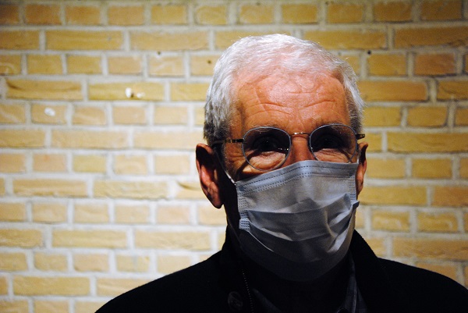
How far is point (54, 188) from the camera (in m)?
2.885
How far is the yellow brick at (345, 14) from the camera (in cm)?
273.8
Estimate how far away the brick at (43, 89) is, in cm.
287.3
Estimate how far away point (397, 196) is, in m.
2.718
